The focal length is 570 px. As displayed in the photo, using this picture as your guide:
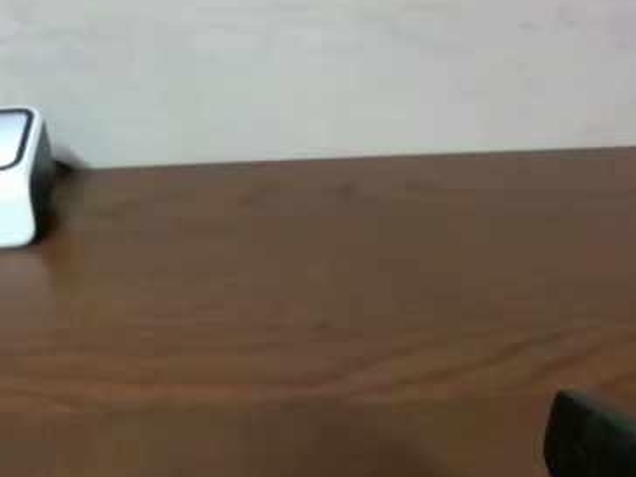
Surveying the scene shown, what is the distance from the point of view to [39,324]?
37.1 cm

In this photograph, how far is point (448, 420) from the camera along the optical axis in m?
0.316

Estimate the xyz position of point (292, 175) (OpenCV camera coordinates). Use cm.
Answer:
(-2.8, -6.4, 58.6)

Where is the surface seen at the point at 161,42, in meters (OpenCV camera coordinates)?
(-0.154, -0.191, 0.542)

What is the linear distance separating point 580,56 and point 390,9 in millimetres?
201

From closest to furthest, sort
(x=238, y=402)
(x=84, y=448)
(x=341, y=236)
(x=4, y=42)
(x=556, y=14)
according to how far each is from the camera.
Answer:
(x=84, y=448) < (x=238, y=402) < (x=341, y=236) < (x=4, y=42) < (x=556, y=14)

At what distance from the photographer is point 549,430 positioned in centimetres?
10.1

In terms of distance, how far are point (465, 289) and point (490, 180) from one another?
19.2cm

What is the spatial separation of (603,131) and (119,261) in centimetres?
52.1

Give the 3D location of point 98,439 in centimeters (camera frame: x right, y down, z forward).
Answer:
(-11.8, 10.8, 29.0)

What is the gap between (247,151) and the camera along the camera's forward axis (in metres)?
0.607

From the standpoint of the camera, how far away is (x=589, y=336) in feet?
1.250

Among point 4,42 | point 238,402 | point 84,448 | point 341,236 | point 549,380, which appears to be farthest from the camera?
point 4,42

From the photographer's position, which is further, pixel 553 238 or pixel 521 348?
pixel 553 238

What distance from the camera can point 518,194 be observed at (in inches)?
21.79

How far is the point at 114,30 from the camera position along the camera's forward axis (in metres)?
0.530

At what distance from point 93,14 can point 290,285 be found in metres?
0.330

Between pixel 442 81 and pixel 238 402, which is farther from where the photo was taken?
pixel 442 81

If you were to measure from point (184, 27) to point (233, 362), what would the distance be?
0.348 metres

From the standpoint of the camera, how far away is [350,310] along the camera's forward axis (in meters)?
0.397

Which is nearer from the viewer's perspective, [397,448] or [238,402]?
[397,448]

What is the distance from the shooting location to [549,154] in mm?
637

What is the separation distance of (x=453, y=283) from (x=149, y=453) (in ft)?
0.805
